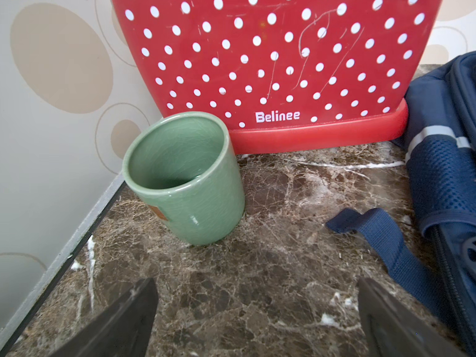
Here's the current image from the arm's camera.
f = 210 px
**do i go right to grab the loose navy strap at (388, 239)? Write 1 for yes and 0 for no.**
1

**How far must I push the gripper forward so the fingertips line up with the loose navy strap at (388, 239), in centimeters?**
Around 5.7 centimeters.

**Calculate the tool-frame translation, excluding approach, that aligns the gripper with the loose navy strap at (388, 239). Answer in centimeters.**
10.1 centimeters to the right; 2.8 centimeters down.

